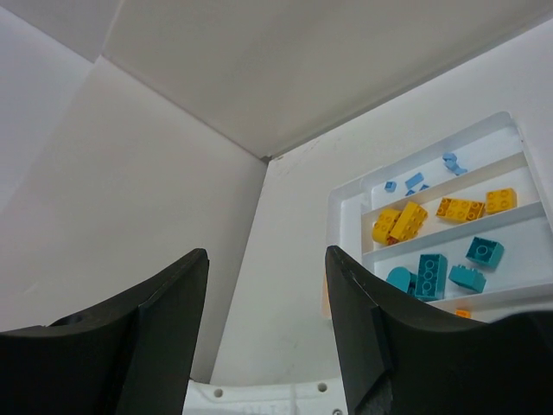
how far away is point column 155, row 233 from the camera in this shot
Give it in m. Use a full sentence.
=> From where the picture was taken, point column 155, row 233 is about 0.89 metres away.
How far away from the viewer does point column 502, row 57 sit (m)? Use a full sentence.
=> Point column 502, row 57 lies at roughly 0.57 metres from the camera.
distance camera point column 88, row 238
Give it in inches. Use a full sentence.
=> From where the picture was taken, point column 88, row 238 is about 31 inches away.
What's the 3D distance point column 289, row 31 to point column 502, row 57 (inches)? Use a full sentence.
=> A straight line from point column 289, row 31 to point column 502, row 57 would be 15 inches long.
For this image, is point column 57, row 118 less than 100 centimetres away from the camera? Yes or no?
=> Yes
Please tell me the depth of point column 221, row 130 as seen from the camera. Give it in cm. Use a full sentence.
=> From the lens, point column 221, row 130 is about 107 centimetres away.
